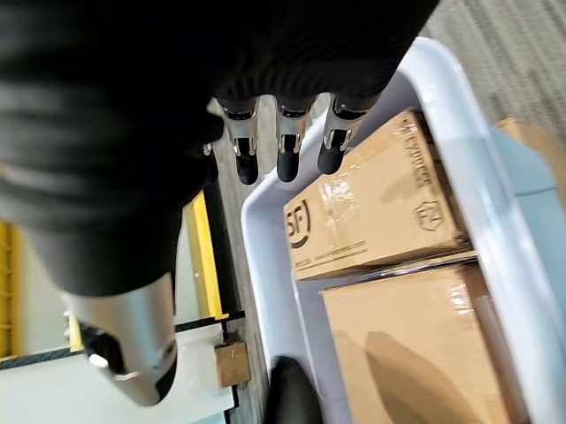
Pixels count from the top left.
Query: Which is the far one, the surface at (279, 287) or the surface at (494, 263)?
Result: My answer is the surface at (279, 287).
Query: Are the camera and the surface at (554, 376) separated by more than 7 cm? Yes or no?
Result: Yes
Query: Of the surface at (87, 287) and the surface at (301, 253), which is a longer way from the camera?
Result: Probably the surface at (301, 253).
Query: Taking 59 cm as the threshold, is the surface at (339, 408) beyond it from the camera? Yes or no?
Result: No
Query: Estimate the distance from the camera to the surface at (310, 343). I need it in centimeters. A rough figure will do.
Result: About 45 cm from the camera.
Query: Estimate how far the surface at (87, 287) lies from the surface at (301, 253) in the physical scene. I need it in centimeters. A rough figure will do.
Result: Around 34 cm, point to point.
